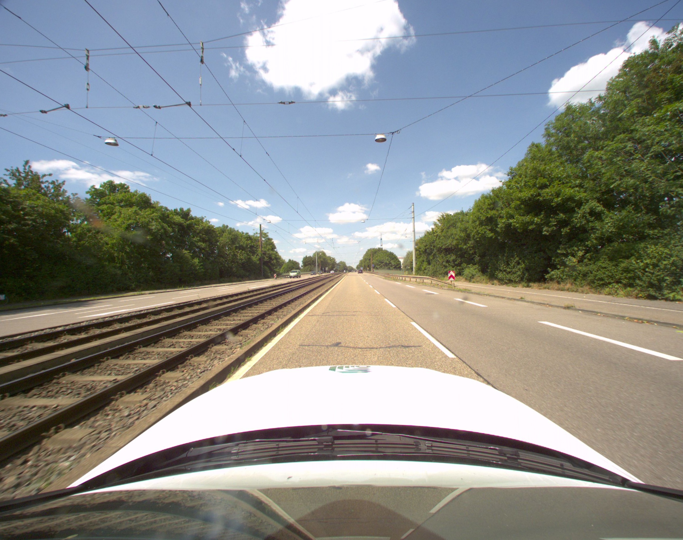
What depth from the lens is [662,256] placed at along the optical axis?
9698mm

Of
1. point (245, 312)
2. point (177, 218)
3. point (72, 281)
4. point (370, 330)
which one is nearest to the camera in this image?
point (370, 330)

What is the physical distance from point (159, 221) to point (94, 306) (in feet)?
70.3

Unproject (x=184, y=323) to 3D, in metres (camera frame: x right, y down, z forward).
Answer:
(-4.82, 1.62, 7.61)

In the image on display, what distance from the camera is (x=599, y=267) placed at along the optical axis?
39.9 ft

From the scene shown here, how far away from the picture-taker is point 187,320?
773 cm

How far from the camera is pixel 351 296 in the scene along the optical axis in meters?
14.4

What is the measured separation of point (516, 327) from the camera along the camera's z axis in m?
6.42

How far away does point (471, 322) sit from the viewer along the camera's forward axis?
7147mm

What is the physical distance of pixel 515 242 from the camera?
17.7 metres

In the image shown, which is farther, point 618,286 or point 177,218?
point 177,218

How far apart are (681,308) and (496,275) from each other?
11.4 meters

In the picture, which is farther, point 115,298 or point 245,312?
point 115,298

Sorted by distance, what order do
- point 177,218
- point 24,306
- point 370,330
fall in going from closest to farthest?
point 370,330, point 24,306, point 177,218

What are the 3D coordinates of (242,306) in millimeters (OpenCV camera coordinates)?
(-4190, 1498, 10259)

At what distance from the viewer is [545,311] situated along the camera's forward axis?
9.01 m

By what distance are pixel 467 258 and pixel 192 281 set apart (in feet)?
113

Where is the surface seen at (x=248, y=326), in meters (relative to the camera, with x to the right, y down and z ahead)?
(-2.66, 1.55, 6.94)

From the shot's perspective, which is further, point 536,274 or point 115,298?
point 115,298

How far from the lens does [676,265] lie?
9403 mm

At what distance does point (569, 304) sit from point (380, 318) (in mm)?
7594

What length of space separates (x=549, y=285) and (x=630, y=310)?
23.8 feet

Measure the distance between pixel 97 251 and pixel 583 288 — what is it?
133 ft
